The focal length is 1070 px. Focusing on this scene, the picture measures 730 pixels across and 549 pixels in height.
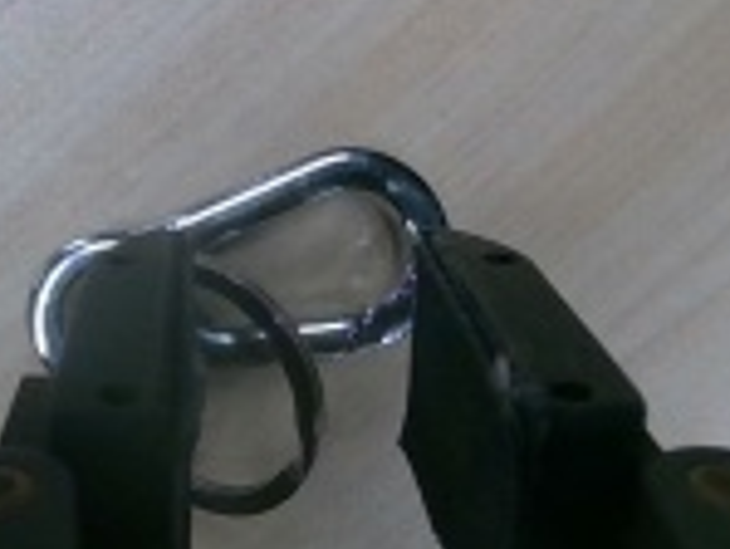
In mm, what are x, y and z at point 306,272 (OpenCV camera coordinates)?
(-7, 0, 127)

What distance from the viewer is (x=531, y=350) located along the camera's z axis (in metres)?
0.082

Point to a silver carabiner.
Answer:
(271, 247)

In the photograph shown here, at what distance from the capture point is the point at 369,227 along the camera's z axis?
128mm

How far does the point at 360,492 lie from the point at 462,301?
0.049 m

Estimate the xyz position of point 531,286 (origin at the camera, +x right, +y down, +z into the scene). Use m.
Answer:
(0.013, 0.001, 0.092)

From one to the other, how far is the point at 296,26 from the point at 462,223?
0.031 metres

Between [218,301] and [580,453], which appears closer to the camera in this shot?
[580,453]

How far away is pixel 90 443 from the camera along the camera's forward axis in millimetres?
71

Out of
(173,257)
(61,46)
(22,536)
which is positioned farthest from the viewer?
(61,46)

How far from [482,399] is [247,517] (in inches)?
2.15

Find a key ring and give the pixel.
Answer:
[257,419]

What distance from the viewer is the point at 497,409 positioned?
8.0 centimetres

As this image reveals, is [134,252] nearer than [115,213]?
Yes

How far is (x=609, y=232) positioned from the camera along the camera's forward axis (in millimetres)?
134

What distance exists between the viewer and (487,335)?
0.084m

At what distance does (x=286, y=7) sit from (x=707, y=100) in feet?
0.171

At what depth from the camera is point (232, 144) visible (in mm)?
124

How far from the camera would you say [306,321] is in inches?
5.01
